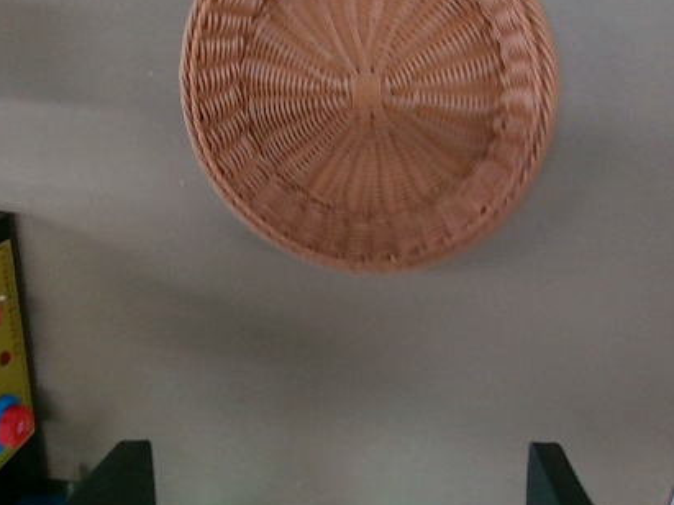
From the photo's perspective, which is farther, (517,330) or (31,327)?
(31,327)

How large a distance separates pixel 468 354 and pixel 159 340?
31.5 cm

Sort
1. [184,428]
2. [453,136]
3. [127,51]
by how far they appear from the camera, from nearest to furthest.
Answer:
1. [453,136]
2. [127,51]
3. [184,428]

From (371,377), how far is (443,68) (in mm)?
313

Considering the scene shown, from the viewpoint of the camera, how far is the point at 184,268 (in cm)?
63.7

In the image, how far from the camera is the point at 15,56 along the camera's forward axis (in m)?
0.587

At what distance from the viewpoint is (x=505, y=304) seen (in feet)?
1.939

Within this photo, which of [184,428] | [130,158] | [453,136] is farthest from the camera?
[184,428]

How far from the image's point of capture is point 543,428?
634 mm

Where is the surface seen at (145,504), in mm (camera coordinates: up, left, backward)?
(-58, 44, -151)

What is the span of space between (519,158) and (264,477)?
1.494ft

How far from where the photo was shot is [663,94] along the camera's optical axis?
498mm

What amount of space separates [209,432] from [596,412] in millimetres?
409

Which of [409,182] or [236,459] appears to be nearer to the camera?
[409,182]

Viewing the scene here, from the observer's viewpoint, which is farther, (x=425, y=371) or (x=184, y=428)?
(x=184, y=428)

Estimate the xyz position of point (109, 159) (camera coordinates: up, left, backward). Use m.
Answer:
(0.086, 0.209, -0.608)

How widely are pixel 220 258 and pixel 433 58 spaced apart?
0.904 feet

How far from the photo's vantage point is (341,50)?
523 mm

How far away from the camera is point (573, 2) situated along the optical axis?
0.486 m

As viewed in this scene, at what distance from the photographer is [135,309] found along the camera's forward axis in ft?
2.179

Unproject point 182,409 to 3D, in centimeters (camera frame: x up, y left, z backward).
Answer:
(-16.8, 16.4, -70.2)

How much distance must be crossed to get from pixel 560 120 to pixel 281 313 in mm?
319

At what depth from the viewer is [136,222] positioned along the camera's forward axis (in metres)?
0.627
